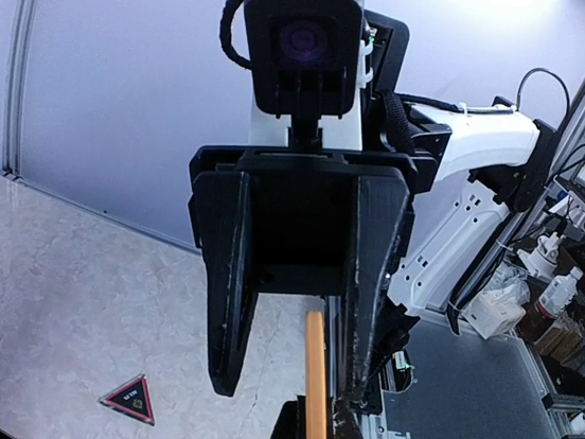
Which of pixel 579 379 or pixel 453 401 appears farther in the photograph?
pixel 579 379

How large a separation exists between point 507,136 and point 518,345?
692 millimetres

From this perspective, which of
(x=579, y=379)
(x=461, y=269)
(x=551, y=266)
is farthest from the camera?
(x=579, y=379)

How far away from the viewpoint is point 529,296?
0.793 metres

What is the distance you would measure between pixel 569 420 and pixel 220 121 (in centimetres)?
94.8

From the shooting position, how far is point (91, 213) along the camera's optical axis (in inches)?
25.93

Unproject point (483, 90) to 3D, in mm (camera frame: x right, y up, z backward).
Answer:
(324, 223, -558)

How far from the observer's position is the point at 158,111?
0.608 metres

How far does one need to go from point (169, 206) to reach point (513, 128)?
59.5cm

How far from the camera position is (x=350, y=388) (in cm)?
9.9

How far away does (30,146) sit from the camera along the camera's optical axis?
0.653m

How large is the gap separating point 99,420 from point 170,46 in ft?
1.801

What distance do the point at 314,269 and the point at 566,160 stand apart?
66.7cm

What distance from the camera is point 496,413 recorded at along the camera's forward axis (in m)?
0.554

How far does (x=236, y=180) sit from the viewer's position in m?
0.140

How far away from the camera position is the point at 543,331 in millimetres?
764

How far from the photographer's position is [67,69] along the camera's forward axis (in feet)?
1.878

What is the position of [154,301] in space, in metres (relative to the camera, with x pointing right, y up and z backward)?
(-0.207, -0.121, -0.526)

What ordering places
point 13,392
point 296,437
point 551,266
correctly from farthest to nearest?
point 551,266 → point 13,392 → point 296,437

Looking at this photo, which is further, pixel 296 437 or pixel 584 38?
pixel 584 38

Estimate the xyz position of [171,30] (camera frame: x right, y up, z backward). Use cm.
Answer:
(-19.9, 30.7, -53.7)

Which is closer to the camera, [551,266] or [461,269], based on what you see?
[461,269]

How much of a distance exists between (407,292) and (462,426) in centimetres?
28.3
